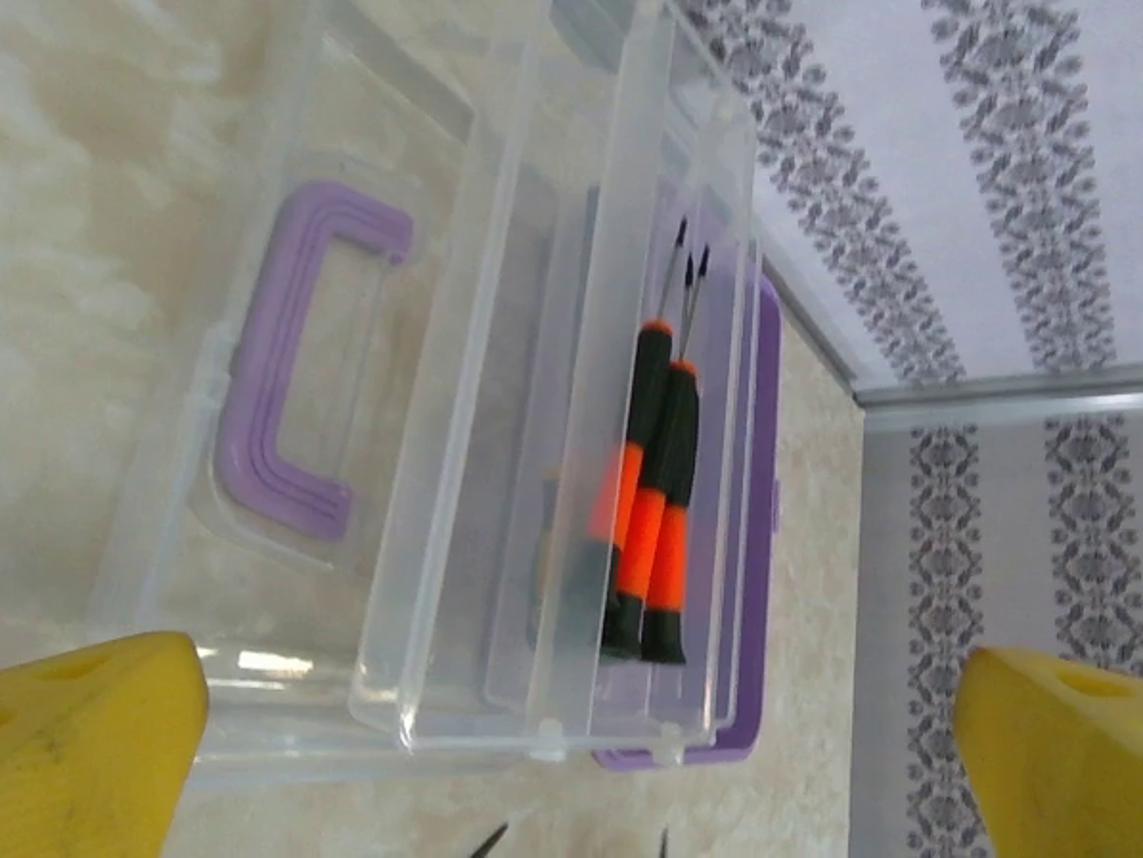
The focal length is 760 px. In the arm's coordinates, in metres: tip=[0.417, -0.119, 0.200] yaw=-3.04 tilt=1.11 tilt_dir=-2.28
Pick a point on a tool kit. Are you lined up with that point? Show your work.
Tool kit: at (470, 286)
Spot straight below the gripper: (6, 614)
Offset right in the image ≈ 0.037 m
Offset up in the image ≈ 0.076 m
Image right, in the arm's axes = (cos(yaw), sin(yaw)) = (cos(-3.04), sin(-3.04)) = (-0.995, -0.101)
Image up, in the arm's axes = (-sin(yaw), cos(yaw)) = (0.101, -0.995)
Move = offset right · image right + offset up · image up = 0.037 · (-0.995, -0.101) + 0.076 · (0.101, -0.995) = (-0.029, -0.079) m
Goal = tip + move = (0.417, -0.119) + (-0.029, -0.079) = (0.388, -0.198) m
Length of the move = √((-0.029)² + (-0.079)²) = 0.084 m
Lined up (within 0.02 m)? 0.084 ≥ 0.02, so no
